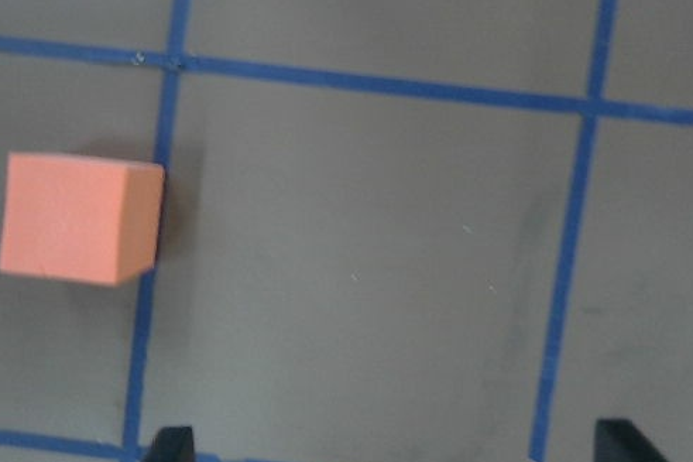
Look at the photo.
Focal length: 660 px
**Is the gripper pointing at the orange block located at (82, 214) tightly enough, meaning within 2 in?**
no

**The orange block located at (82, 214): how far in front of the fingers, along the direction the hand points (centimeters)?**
about 17.1 cm

